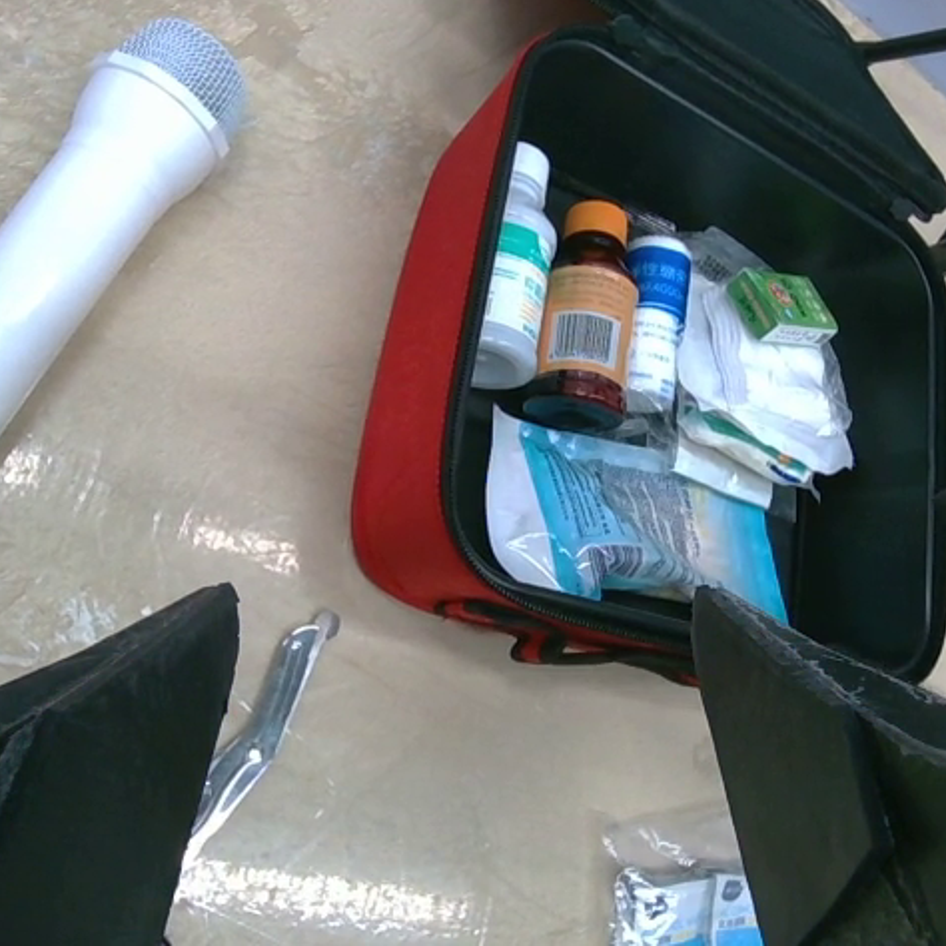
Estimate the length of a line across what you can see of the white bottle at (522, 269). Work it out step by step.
Real span ≈ 10.2 cm
Edges: (502, 387), (542, 153)
Apparent span = sqrt((542 - 502)^2 + (387 - 153)^2) = 237 px
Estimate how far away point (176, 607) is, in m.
0.13
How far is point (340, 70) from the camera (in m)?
0.34
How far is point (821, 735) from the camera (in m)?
0.09
